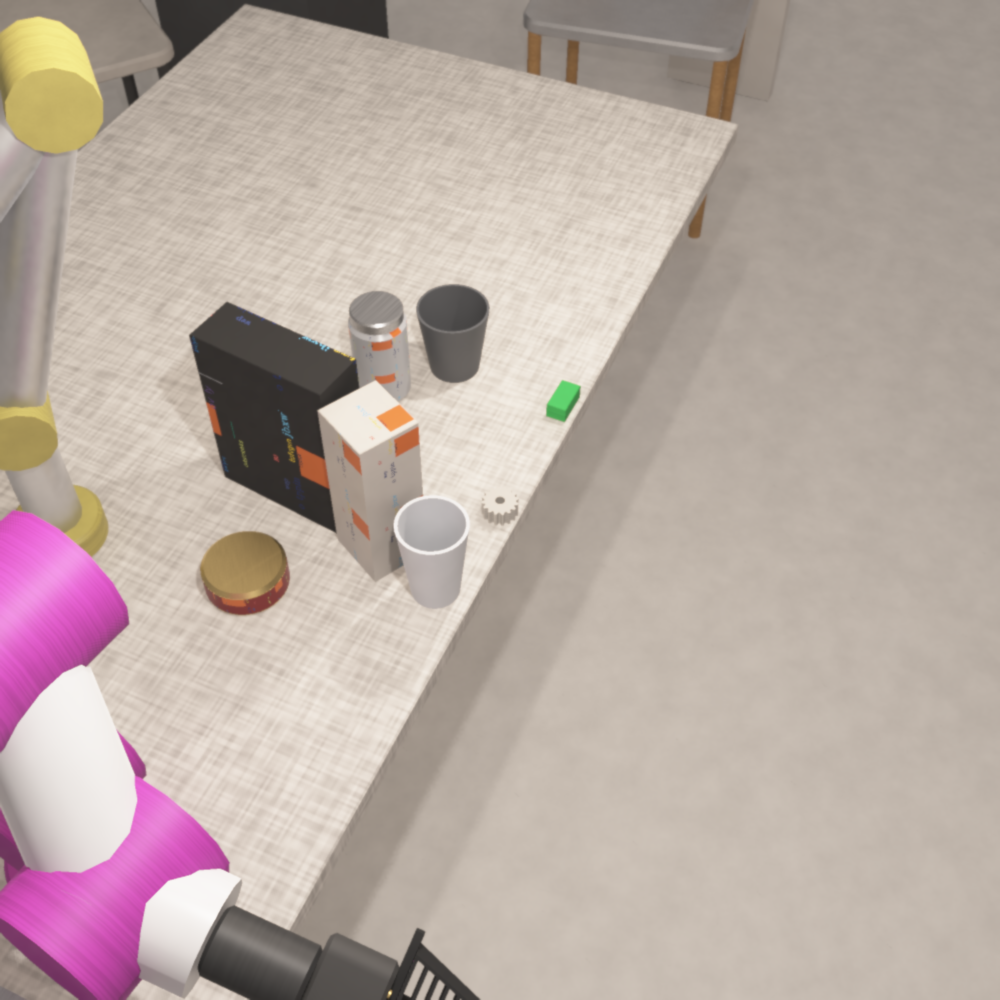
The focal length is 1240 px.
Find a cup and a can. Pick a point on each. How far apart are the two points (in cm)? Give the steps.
Cup: at (433, 534), depth ≈ 122.3 cm
Can: at (245, 572), depth ≈ 121.5 cm
Difference across the image ≈ 18.7 cm
Depth difference = 122.3 - 121.5 = 0.8 cm
Total distance = √(difference across the image² + depth difference²) = √(18.7² + 0.8²) = 18.7 cm
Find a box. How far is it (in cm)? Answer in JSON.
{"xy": [370, 473], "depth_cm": 113.1}
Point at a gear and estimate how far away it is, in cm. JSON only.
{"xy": [500, 506], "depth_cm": 129.2}
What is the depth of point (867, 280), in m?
2.676
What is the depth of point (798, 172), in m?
2.926
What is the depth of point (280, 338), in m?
1.178
